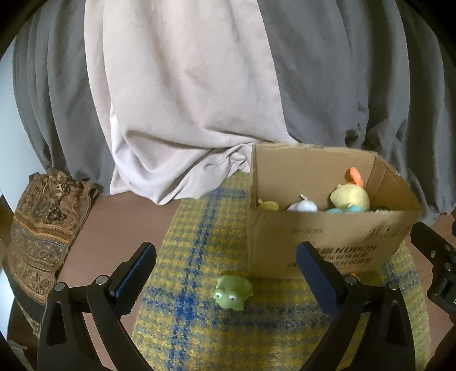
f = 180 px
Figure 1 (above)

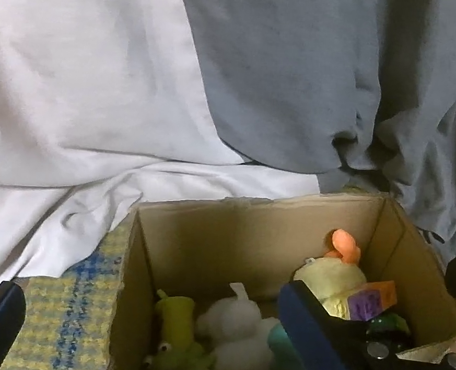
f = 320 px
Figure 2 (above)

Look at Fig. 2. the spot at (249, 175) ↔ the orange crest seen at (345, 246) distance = 21.5 cm
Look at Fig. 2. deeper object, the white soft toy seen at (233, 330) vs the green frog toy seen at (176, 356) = the white soft toy
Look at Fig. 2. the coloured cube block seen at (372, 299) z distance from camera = 21.9 cm
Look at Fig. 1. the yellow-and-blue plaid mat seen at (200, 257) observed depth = 28.6 cm
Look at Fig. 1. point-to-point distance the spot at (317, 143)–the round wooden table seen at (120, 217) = 54.7 cm
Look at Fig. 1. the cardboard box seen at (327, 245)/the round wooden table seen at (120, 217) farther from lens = the round wooden table
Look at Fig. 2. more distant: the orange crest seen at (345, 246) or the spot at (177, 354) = the orange crest seen at (345, 246)
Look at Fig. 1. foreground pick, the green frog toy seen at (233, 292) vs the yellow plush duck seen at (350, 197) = the green frog toy
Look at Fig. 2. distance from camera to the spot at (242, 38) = 32.7 cm
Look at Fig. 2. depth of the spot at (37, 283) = 34.4 cm
